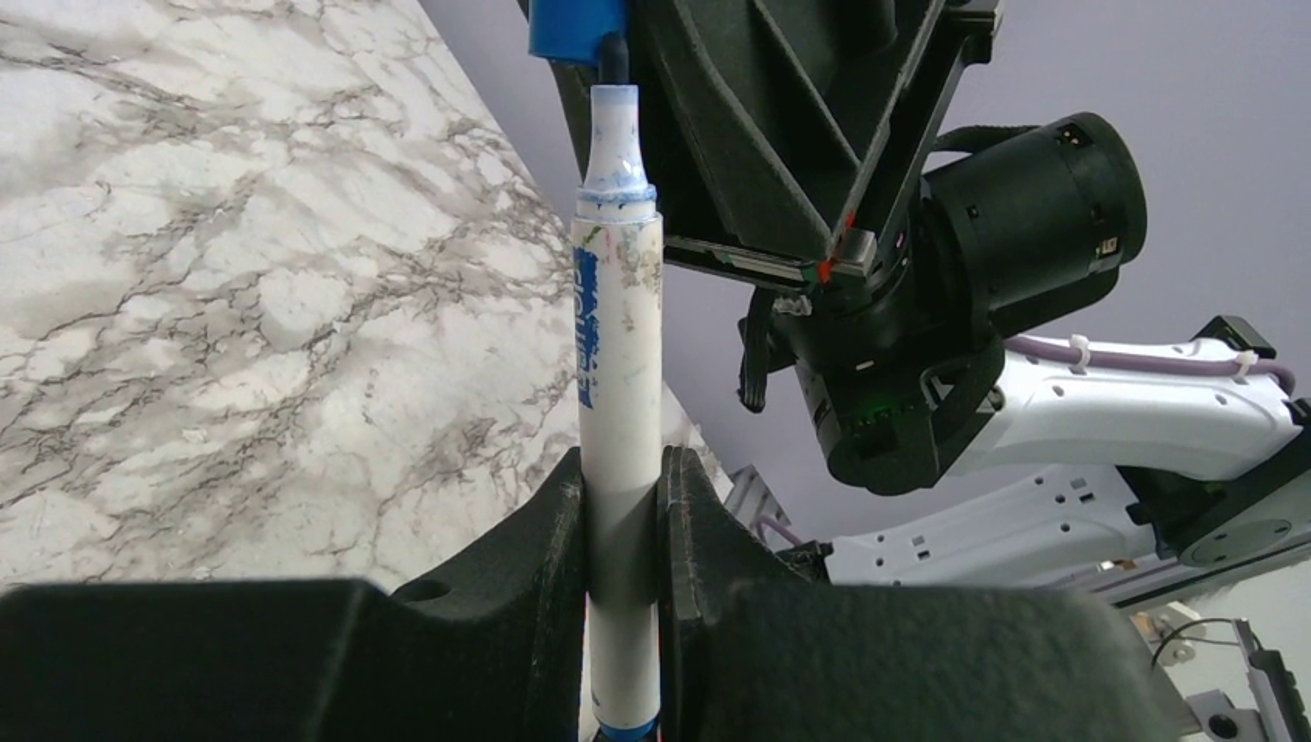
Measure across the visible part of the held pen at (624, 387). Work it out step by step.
Real size ≈ 1.5 cm
Edge pixels: (577, 387), (660, 387)
Size in pixels = 660 − 577 = 83 px
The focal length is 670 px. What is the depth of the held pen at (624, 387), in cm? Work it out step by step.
Depth = focal length × real size / size in pixels = 670 × 1.5 / 83 = 12.1 cm
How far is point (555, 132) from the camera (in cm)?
77.4
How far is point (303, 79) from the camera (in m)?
0.517
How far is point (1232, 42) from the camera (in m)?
0.555
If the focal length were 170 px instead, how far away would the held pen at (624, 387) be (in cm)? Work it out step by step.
Depth = focal length × real size / size in pixels = 170 × 1.5 / 83 = 3.1 cm
